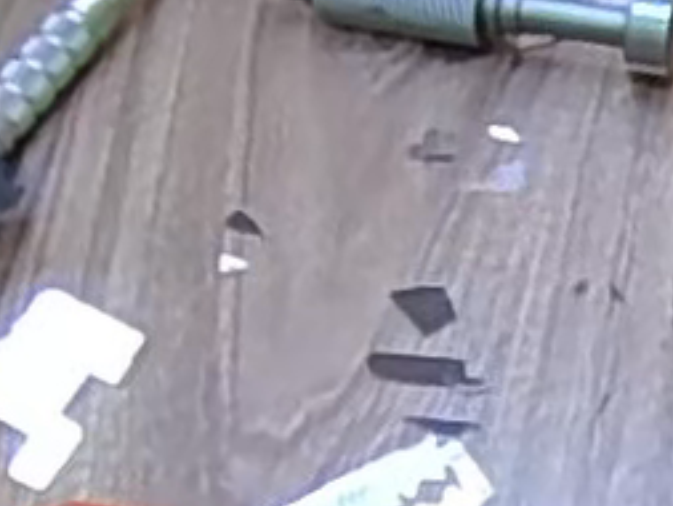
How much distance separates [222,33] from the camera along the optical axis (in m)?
0.366

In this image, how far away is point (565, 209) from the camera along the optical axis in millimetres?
320

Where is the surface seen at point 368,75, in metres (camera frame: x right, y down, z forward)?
(0.006, -0.035, 0.351)

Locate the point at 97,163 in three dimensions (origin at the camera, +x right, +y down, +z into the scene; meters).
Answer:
(-0.046, -0.017, 0.349)

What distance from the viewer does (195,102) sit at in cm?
35.4

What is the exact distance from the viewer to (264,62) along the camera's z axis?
36.0cm

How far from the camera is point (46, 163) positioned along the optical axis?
0.351 meters

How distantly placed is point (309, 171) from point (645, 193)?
6.5 centimetres

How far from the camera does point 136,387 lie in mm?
315

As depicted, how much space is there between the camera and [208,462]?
11.96 inches

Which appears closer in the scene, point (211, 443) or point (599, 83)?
point (211, 443)

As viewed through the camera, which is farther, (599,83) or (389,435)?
(599,83)

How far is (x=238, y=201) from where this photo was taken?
1.104 feet

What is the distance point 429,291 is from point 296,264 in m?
0.027

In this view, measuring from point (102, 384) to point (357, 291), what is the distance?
0.048 meters

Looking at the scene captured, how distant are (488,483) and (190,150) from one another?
0.097 m

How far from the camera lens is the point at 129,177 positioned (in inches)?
13.63

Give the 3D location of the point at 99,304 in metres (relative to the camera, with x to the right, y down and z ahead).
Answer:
(-0.043, 0.009, 0.328)

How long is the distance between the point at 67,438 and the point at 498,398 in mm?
74

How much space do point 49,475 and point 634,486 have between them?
0.326ft
